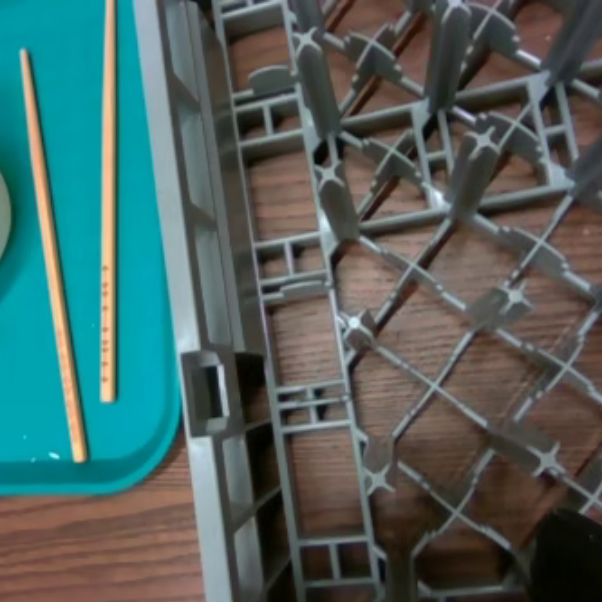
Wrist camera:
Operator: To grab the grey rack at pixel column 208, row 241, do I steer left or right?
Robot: left
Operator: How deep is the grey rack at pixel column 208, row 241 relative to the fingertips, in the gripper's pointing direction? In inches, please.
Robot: 6.1 in
